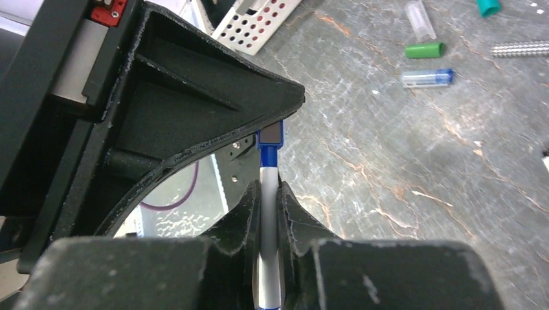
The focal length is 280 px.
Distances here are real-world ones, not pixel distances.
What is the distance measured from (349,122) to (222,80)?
0.21 meters

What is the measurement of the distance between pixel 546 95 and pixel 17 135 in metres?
0.30

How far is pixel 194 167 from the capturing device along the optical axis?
1.731 ft

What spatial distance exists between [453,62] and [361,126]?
0.327 feet

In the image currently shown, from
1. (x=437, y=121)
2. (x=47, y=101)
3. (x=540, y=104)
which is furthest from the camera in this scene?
(x=437, y=121)

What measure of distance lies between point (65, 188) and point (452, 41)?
0.30 meters

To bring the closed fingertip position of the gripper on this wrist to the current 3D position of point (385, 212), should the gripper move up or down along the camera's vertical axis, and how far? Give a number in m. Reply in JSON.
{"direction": "down", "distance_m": 0.039}

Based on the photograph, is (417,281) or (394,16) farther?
(394,16)

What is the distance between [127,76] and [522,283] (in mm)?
283

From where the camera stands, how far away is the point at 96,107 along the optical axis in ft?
0.29

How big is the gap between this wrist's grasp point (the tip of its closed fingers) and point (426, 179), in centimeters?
17.5

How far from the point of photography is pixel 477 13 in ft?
0.77

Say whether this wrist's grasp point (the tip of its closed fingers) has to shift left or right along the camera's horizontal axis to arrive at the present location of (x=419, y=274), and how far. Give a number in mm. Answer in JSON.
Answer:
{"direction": "right", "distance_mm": 18}

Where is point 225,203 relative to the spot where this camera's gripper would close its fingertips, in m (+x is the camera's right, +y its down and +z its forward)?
(-0.076, 0.060, 0.307)

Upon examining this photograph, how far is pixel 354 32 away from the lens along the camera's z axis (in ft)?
1.04

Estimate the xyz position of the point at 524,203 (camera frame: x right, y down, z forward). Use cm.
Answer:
(18.6, 3.5, 20.5)

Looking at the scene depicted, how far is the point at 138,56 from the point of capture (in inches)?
4.05

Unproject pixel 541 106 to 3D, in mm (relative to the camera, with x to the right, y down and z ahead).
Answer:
(196, -36, 203)

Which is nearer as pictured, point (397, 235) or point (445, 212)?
point (445, 212)

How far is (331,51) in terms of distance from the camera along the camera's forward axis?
336mm

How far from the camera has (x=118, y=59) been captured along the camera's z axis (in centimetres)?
9.5

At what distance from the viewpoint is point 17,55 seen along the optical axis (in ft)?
0.26

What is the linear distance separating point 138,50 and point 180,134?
0.04 meters

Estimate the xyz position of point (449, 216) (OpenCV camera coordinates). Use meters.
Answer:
(0.151, 0.052, 0.238)

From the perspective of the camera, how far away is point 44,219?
3.18 inches

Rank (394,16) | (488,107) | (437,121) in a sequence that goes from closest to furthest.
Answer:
(488,107), (437,121), (394,16)

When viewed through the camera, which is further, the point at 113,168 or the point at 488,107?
the point at 488,107
